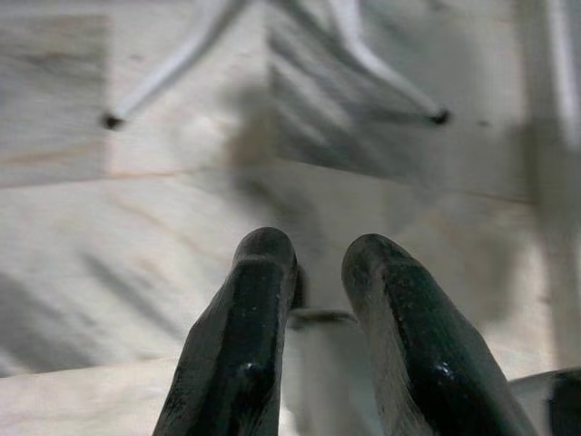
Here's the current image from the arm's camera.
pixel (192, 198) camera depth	64 centimetres.
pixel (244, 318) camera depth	6 centimetres.
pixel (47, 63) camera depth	74 centimetres.
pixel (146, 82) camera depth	63 centimetres.
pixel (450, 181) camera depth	77 centimetres.
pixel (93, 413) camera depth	58 centimetres.
